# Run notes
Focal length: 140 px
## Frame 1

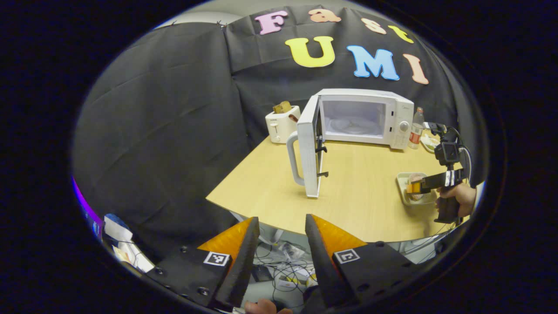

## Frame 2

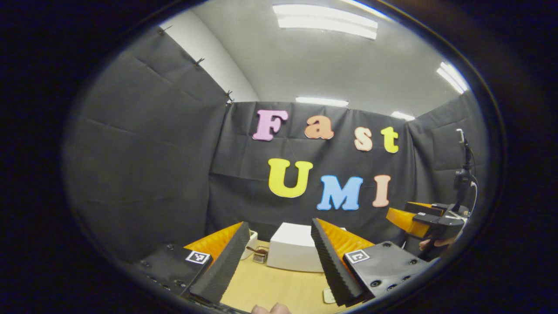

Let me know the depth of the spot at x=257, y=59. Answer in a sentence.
The depth is 2108mm.
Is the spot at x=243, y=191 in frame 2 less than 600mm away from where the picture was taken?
no
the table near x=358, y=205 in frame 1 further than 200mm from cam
yes
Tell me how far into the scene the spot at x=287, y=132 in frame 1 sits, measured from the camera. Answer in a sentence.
I'd estimate 687mm.
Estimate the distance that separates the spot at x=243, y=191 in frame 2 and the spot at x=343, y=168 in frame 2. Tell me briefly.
Estimated: 880mm.
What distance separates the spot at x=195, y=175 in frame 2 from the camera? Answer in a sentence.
Its depth is about 952mm.
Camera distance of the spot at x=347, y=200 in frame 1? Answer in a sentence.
The depth is 362mm.
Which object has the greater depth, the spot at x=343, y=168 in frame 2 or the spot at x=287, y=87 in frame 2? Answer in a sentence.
It's the spot at x=287, y=87 in frame 2.
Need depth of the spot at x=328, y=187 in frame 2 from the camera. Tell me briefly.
1091mm from the camera.
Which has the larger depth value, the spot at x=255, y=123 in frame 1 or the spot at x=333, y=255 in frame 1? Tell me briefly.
Probably the spot at x=255, y=123 in frame 1.
